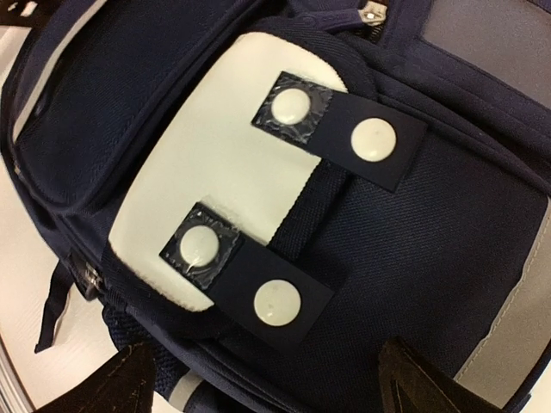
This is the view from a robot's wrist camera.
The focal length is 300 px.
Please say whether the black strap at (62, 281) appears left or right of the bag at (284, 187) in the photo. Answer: left
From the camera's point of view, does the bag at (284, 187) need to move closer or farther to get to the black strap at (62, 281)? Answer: farther
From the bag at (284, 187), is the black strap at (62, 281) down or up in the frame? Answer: down
